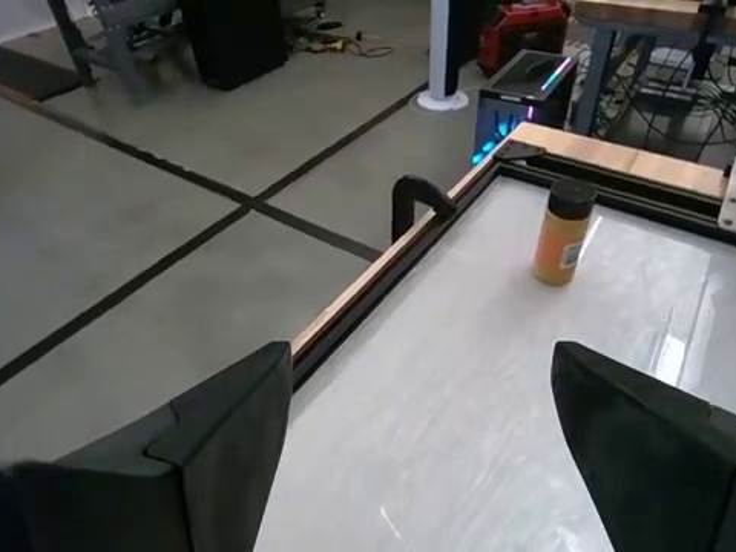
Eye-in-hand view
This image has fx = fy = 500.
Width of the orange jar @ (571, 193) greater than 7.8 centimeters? No.
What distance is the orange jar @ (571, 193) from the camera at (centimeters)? It's about 50 centimeters away.
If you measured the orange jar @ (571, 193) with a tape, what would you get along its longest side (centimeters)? I'd put the orange jar @ (571, 193) at 12 centimeters.
